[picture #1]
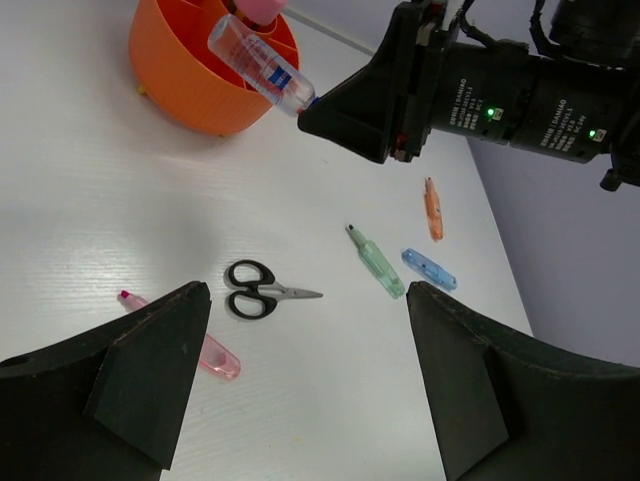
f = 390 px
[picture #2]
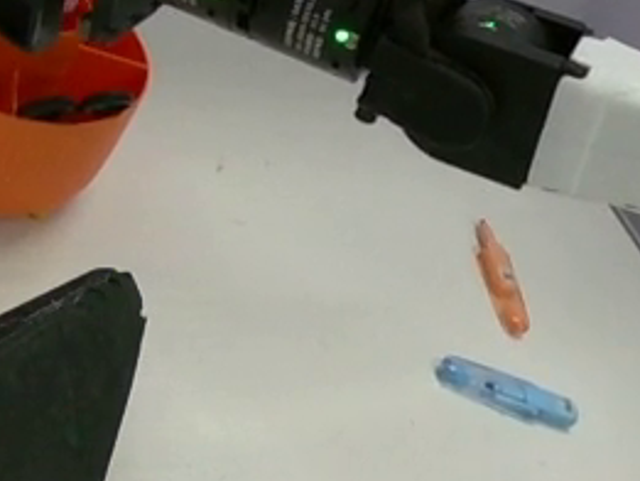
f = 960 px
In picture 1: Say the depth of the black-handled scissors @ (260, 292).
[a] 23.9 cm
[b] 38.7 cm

b

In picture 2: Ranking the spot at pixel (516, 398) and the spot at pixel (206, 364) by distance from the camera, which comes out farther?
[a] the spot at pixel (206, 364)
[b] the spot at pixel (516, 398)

b

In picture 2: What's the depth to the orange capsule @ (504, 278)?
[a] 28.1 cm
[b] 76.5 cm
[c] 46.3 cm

b

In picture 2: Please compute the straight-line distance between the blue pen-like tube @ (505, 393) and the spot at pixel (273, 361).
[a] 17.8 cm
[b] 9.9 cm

a

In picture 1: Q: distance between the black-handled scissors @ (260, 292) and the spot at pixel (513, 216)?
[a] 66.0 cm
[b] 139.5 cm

a

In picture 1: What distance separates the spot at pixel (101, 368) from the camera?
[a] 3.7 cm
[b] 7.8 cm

b

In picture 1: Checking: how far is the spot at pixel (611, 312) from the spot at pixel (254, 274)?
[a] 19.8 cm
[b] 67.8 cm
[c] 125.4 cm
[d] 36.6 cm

b

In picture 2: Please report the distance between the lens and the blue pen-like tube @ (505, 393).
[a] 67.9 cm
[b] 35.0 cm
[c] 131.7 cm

a

